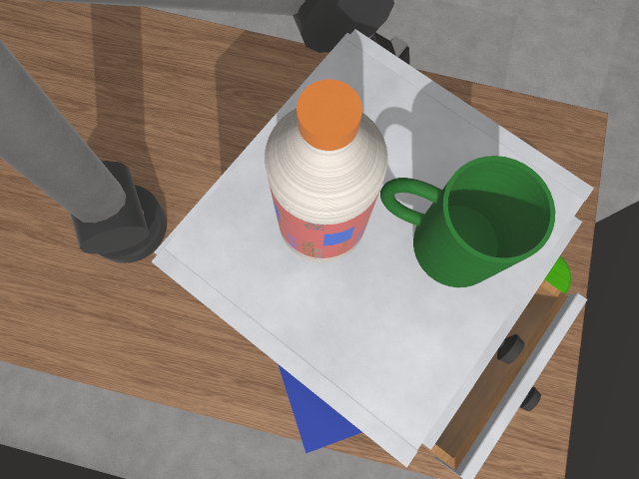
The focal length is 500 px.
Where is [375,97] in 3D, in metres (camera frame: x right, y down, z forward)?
(0.048, -0.121, 0.429)

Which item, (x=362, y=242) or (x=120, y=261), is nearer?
(x=362, y=242)

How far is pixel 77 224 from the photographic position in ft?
2.19

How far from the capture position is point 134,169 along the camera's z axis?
81.8cm

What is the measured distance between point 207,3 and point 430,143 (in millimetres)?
209

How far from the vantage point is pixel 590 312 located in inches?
48.65

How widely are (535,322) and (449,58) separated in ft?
4.42

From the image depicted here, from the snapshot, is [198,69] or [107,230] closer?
[107,230]

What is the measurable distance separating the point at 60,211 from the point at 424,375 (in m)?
0.67

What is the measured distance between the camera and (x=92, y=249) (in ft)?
2.28

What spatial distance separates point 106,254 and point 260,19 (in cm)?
124.9

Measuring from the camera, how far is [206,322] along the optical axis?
758 mm

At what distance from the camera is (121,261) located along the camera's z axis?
76.7cm

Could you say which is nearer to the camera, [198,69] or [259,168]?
[259,168]

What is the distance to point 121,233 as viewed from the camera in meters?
0.68

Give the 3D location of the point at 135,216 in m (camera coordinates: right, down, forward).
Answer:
(-0.249, -0.032, 0.681)

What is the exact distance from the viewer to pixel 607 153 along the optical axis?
1613mm
